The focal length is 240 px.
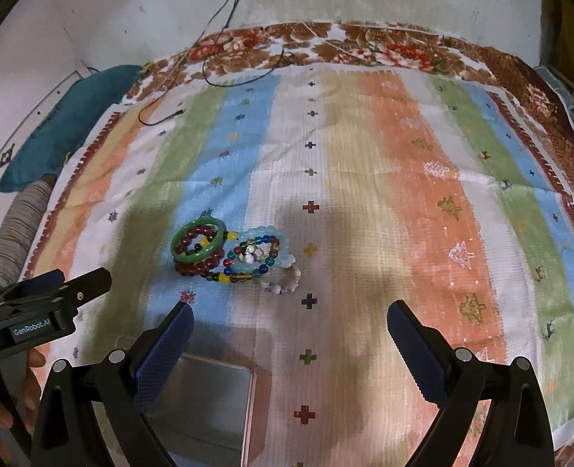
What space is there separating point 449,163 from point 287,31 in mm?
709

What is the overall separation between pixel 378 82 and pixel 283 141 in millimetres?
311

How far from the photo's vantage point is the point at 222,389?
0.15 m

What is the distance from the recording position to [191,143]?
0.42 m

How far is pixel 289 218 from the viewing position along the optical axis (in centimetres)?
29.4

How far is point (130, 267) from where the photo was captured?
11.39 inches

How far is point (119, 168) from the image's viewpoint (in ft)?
1.41

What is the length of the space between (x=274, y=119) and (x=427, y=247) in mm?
337

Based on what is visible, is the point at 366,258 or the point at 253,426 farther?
the point at 366,258

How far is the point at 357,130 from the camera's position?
14.33 inches

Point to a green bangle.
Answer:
(199, 242)

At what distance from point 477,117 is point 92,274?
27.05 inches

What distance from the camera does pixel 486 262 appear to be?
22.7 cm

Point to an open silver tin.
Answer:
(212, 408)

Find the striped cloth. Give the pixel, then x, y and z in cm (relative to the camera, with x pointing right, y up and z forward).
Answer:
[413,202], at (16.2, 4.1, 28.2)

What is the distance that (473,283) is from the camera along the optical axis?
0.720 ft

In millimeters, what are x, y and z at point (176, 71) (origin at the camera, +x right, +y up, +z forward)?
(-388, 563, 646)

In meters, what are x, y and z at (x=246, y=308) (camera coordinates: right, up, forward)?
(-0.043, -0.079, 0.247)

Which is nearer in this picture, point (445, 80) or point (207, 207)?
point (207, 207)

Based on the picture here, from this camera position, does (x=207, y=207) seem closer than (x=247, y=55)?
Yes
